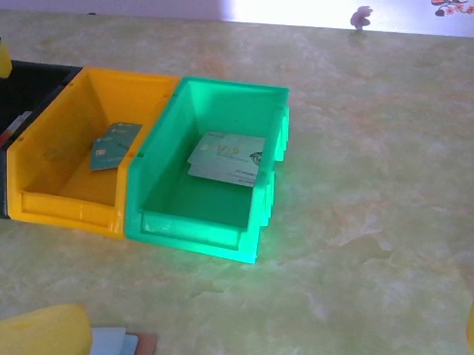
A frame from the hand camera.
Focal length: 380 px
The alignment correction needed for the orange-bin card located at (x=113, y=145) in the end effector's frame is 18.8 centimeters to the left and 8.9 centimeters down.
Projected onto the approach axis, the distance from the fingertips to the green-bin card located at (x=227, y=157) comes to 32.6 centimeters.
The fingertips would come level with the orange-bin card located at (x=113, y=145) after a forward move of 35.0 centimeters.
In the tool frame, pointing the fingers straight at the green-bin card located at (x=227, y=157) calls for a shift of 5.2 centimeters to the left and 9.4 centimeters down.
